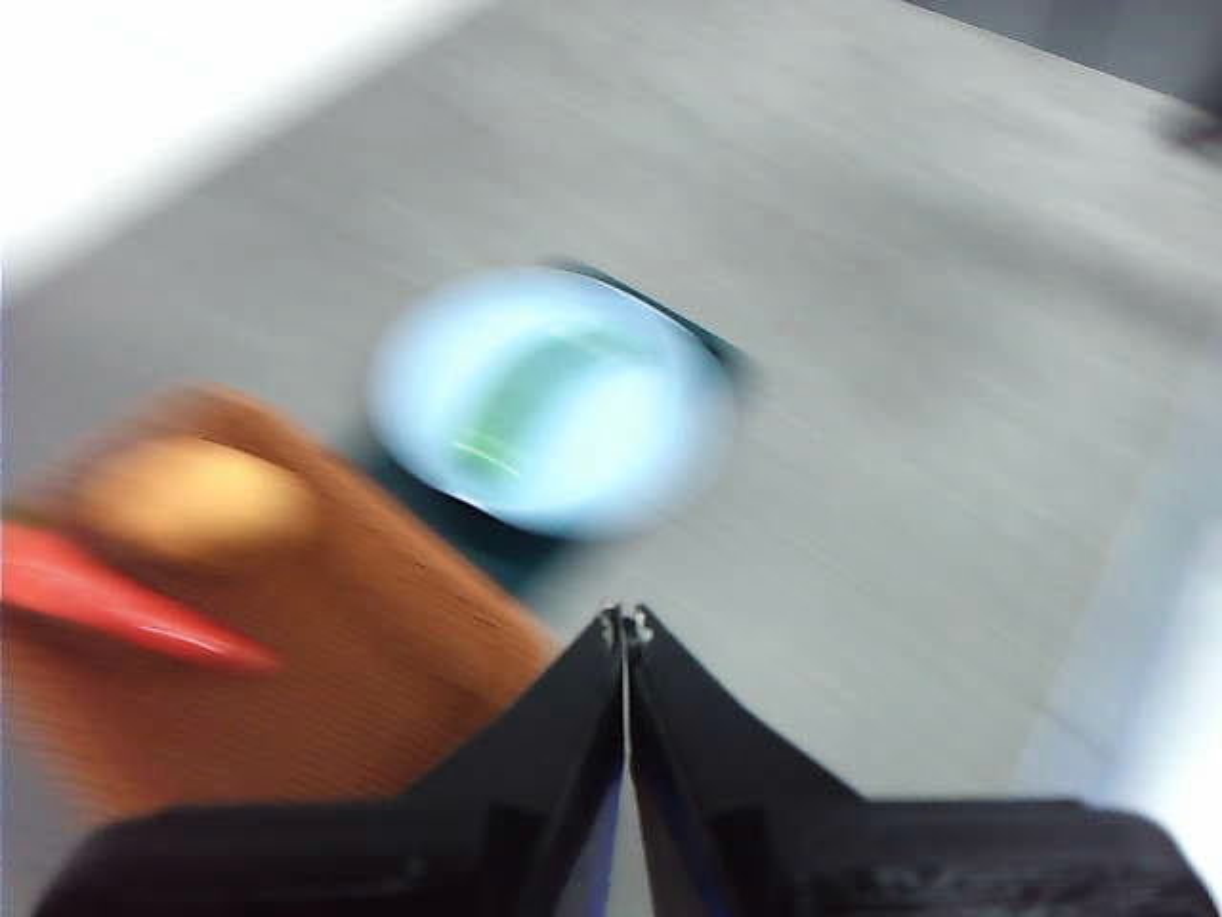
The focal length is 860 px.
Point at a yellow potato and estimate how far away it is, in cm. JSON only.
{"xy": [184, 497], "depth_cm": 46.4}
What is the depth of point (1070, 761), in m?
0.451
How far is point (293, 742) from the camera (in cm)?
44.4
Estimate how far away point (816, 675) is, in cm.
47.7
